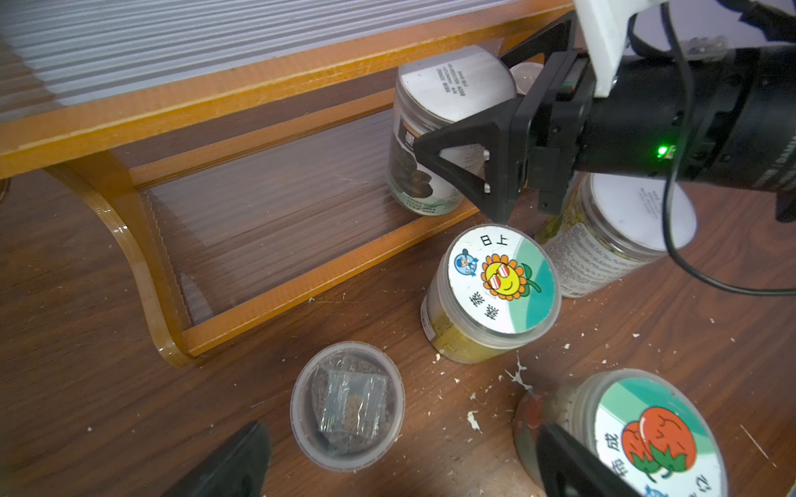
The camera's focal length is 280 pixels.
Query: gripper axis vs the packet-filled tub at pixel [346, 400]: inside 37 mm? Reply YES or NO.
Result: NO
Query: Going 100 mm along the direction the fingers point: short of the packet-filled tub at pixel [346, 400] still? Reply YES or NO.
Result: NO
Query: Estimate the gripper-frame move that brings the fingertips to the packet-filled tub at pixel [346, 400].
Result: left 32 mm, down 57 mm and forward 57 mm
